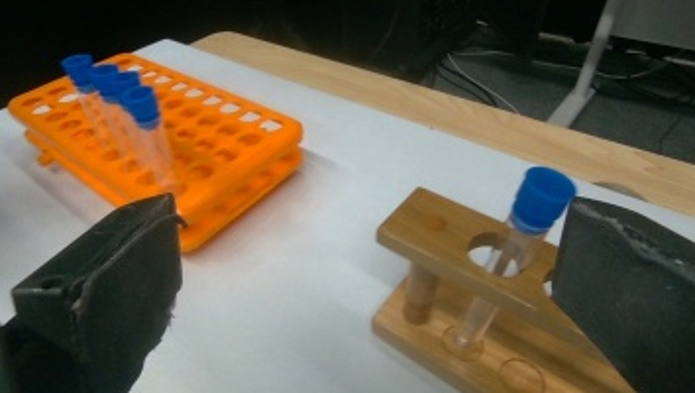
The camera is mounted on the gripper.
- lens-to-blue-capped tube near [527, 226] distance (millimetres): 146
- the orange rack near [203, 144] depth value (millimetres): 301
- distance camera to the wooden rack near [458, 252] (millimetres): 171
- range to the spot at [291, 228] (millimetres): 299
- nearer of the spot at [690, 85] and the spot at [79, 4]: spot at [79, 4]
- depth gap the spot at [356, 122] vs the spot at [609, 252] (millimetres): 318
